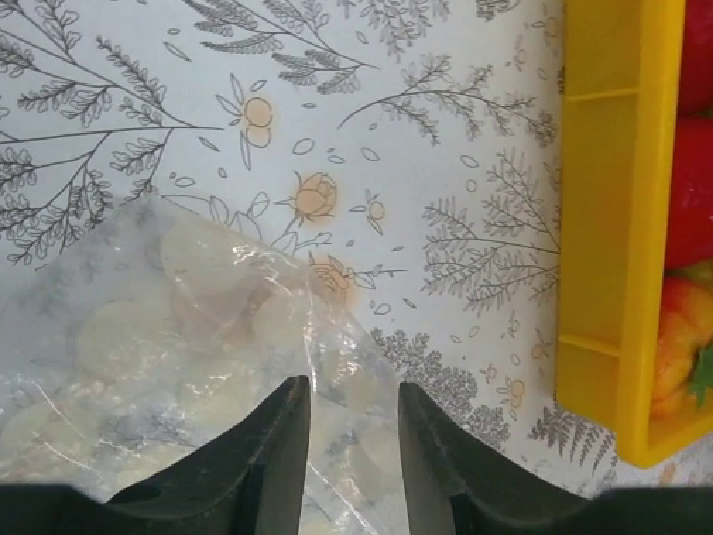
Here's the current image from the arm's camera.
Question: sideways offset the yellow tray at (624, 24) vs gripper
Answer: Close to 4.6 inches right.

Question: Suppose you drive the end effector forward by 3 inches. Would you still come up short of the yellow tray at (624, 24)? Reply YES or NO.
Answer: YES

